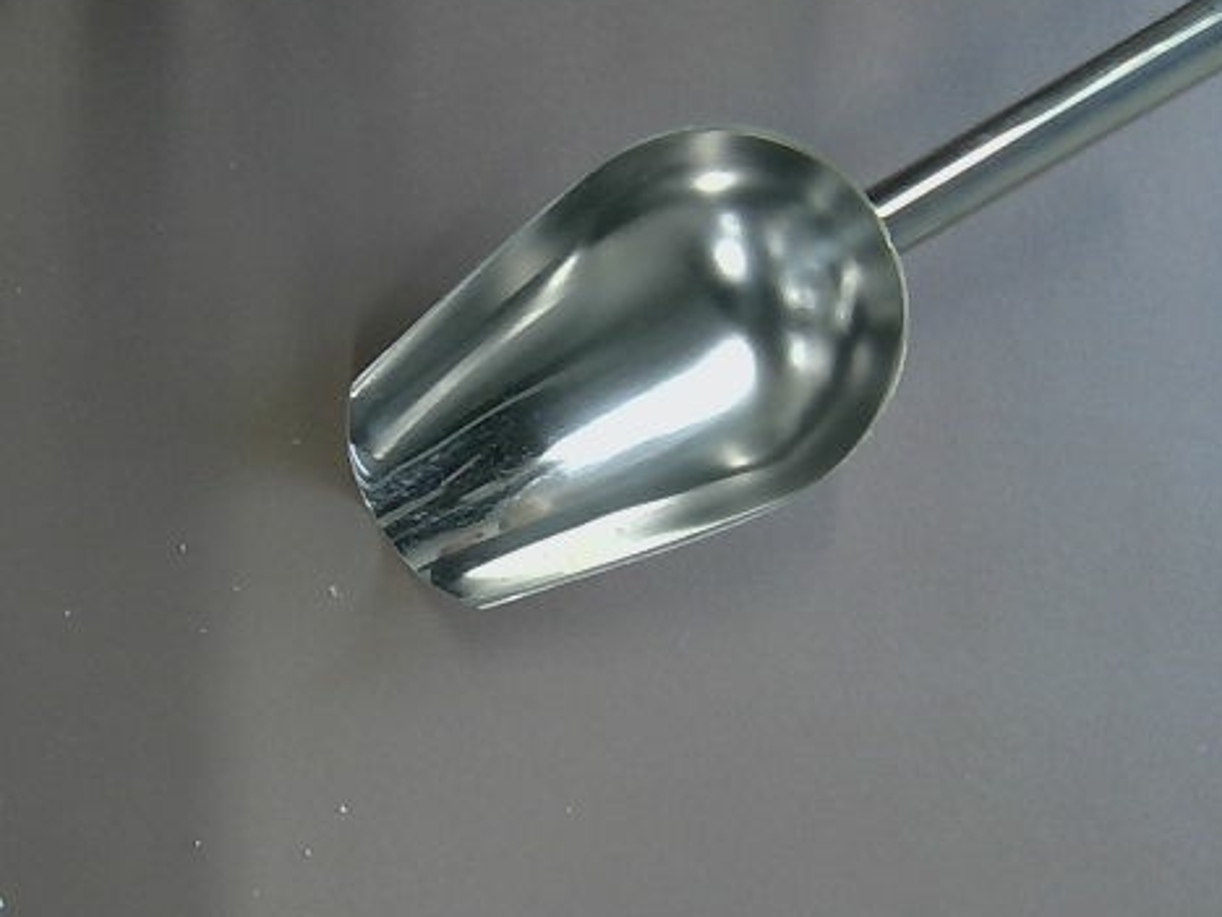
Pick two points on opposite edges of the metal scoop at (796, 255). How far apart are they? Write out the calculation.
Actual size ≈ 8.1 cm
Edges: (699, 128), (895, 383)
Apparent size = √((895 - 699)² + (383 - 128)²) = 322 px
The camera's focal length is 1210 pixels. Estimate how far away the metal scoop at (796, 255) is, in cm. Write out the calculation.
Distance from the camera = focal length · actual size / apparent size = 1210 · 8.1 / 322 = 30.4 cm
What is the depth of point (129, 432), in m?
0.338
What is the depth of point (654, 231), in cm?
31.1
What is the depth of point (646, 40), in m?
0.335
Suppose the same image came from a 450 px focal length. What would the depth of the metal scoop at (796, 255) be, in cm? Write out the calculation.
Distance from the camera = focal length · actual size / apparent size = 450 · 8.1 / 322 = 11.3 cm
